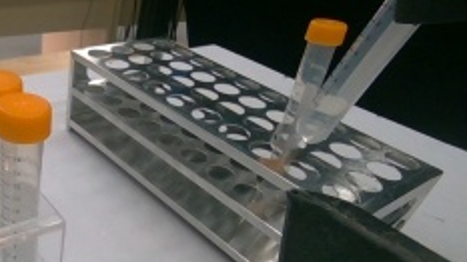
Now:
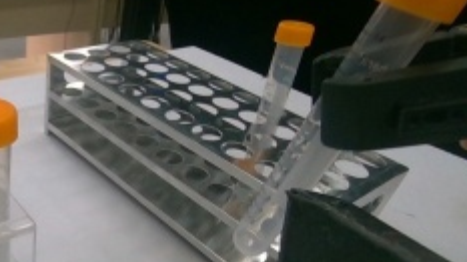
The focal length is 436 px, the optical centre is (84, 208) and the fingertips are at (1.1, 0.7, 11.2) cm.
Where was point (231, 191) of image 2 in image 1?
[256, 191]
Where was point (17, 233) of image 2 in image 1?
[45, 229]
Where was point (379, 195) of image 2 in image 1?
[411, 198]
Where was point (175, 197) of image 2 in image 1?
[197, 195]
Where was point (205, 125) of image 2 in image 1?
[232, 124]
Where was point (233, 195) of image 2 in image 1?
[258, 195]
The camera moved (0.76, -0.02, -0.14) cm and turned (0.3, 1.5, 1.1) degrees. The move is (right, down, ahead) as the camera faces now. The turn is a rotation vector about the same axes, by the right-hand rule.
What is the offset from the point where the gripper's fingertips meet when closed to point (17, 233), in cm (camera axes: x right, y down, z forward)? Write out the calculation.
Match in image 1: (45, 229)
Lens distortion: small
Corrected for the turn = (45, 229) rotated by (-0.3, -1.5, -1.1) degrees = (34, 232)
Shift in x = 34 − 17 = 17 px
Pixels from centre = 34 − 84 = -50 px
Depth = (focal length × move right − pixels from centre × move ahead) / shift = (436 × 0.76 − (-50) × (-0.14)) / 17 = (331.36 − 7) / 17 = 324.36 / 17 = 19.1 cm
Right of the camera = (x − centre x) × depth / focal length = (17 − 84) × 19.1 / 436 = -2.9 cm
Down from the camera = (y − centre y) × depth / focal length = (233 − 208) × 19.1 / 436 = 1.1 cm
From the fingertips = (right, down, depth) − fingertips = (-2.9, 1.1, 19.1) − (1.1, 0.7, 11.2) = (-4.0, 0.4, 7.9) cm
Would closing now pinch that exact spot? no
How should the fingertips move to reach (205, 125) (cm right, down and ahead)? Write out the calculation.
Match in image 1: (232, 124)
Lens distortion: small
Corrected for the turn = (232, 124) rotated by (-0.3, -1.5, -1.1) degrees = (218, 124)
Shift in x = 218 − 205 = 13 px
Pixels from centre = 218 − 84 = 134 px
Depth = (focal length × move right − pixels from centre × move ahead) / shift = (436 × 0.76 − 134 × (-0.14)) / 13 = (331.36 − (-18.76)) / 13 = 350.12 / 13 = 26.9 cm
Right of the camera = (x − centre x) × depth / focal length = (205 − 84) × 26.9 / 436 = 7.5 cm
Down from the camera = (y − centre y) × depth / focal length = (125 − 208) × 26.9 / 436 = -5.1 cm
From the fingertips = (right, down, depth) − fingertips = (7.5, -5.1, 26.9) − (1.1, 0.7, 11.2) = (6.4, -5.8, 15.7) cm
Would closing now pinch that exact spot? no
